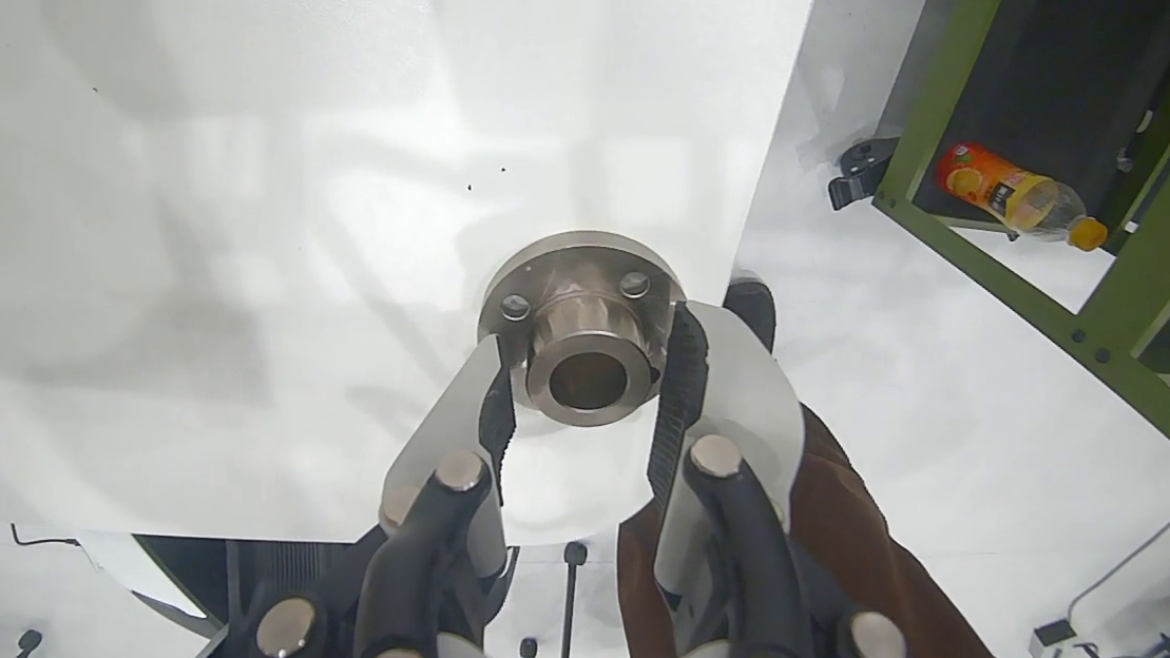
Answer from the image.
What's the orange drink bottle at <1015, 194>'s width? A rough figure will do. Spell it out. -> Six centimetres.
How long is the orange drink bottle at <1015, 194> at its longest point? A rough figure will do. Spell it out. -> Nineteen centimetres.
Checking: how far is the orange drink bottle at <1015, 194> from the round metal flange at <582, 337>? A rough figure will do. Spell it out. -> Sixty-four centimetres.
